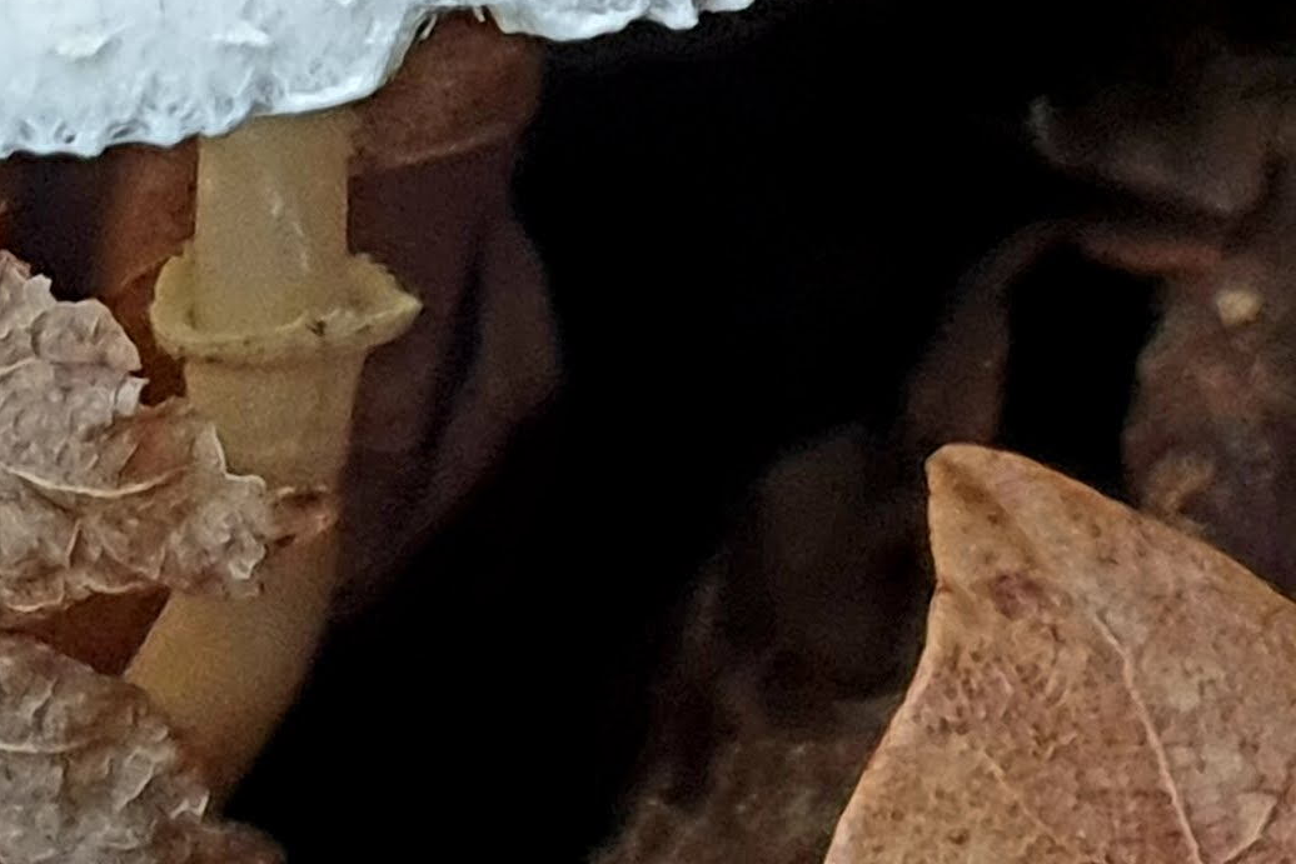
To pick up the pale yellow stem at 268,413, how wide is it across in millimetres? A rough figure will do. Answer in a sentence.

A gripper closing on the pale yellow stem at 268,413 needs an opening of about 6 millimetres.

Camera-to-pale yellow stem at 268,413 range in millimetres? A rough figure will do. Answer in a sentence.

The distance from the camera to the pale yellow stem at 268,413 is 118 millimetres.

